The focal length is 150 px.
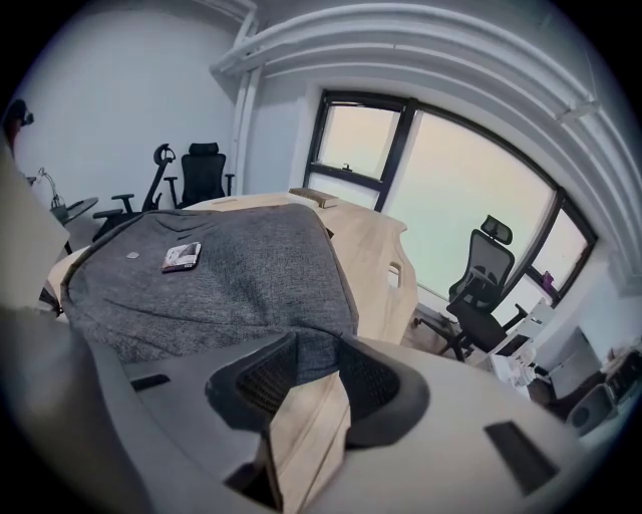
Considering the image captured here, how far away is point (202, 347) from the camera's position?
11.1 cm

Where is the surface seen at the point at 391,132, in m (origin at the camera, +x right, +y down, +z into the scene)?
(0.655, -1.173, 1.053)

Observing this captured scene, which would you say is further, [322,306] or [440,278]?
[440,278]

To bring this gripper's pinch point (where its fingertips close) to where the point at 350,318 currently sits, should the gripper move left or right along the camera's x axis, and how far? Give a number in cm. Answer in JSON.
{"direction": "right", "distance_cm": 3.2}

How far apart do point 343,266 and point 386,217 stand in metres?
0.692

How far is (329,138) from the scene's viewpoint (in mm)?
1355

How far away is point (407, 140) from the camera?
1003 millimetres

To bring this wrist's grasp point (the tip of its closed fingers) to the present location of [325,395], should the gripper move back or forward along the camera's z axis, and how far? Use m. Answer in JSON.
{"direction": "forward", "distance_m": 0.023}

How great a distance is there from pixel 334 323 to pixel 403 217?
5.060ft

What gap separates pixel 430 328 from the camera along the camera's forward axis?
1112mm

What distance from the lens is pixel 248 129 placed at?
1.261 meters

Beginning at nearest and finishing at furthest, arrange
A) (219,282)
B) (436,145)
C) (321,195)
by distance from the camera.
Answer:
(219,282) → (321,195) → (436,145)

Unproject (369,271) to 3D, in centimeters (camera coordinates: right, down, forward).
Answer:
(11.4, 2.4, 33.4)

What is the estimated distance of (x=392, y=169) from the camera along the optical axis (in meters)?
1.161

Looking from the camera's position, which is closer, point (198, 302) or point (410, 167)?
point (198, 302)

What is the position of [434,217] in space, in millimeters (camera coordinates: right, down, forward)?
(1068, -405, 1178)

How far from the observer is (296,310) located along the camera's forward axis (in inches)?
4.41

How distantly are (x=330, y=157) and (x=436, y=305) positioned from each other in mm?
1968

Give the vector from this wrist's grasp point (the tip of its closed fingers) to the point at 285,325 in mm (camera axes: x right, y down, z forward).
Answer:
(-21, 0, 11)

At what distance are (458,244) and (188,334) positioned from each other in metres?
1.785

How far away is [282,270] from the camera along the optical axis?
0.452ft

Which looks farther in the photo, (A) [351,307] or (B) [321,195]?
(B) [321,195]

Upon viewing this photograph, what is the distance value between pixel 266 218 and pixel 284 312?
0.142m

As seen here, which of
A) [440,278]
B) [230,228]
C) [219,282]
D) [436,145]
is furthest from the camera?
[440,278]

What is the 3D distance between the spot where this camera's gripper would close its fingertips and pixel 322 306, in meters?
0.024

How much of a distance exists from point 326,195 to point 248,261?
2.338 feet

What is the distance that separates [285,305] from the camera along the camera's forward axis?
0.387 ft
